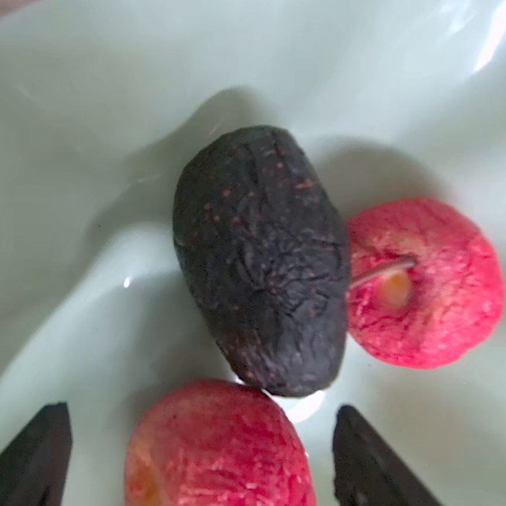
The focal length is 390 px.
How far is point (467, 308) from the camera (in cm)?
12.4
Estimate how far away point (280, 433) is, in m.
0.120
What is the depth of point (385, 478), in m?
0.070
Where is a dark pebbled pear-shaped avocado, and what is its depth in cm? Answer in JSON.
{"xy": [261, 239], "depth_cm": 10.9}
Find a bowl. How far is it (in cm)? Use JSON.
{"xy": [308, 16], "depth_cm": 10.5}
